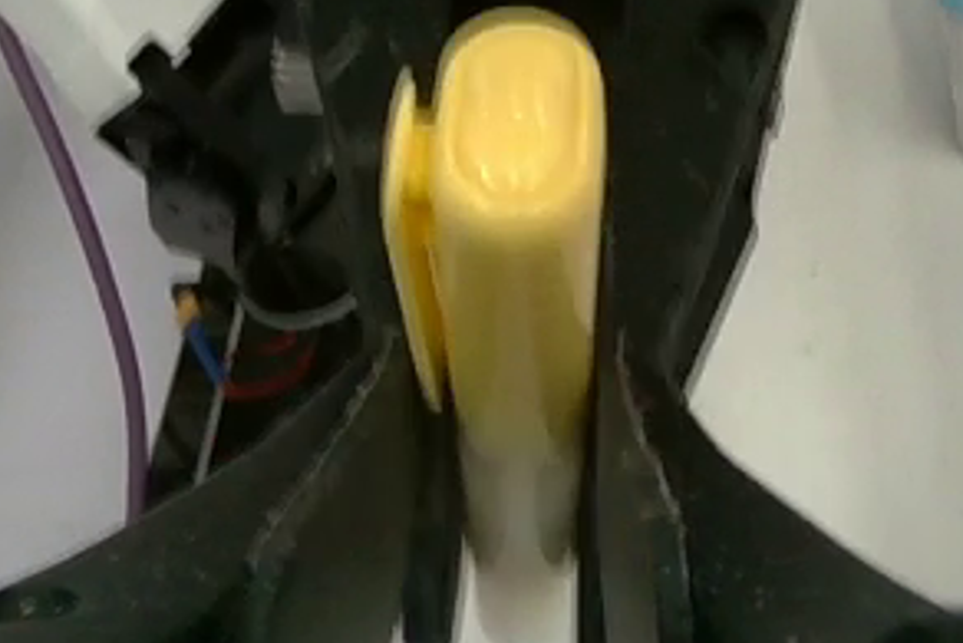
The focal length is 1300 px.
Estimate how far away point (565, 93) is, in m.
0.107
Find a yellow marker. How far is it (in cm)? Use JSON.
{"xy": [489, 173], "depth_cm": 10.4}
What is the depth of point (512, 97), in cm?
10.7
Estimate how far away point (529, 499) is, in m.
0.144
